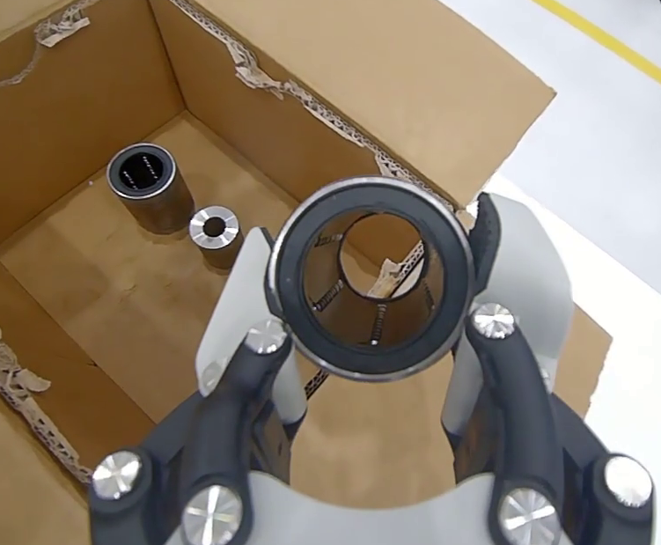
depth to the surface at column 631, row 94 ... 137.1cm
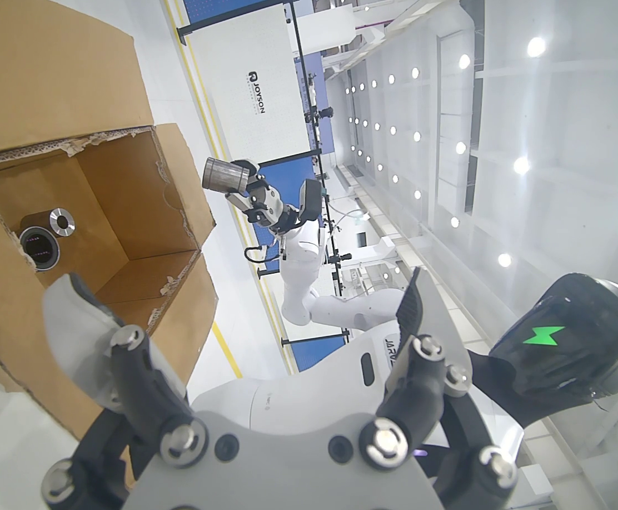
depth to the surface at column 267, row 273 ... 379.2cm
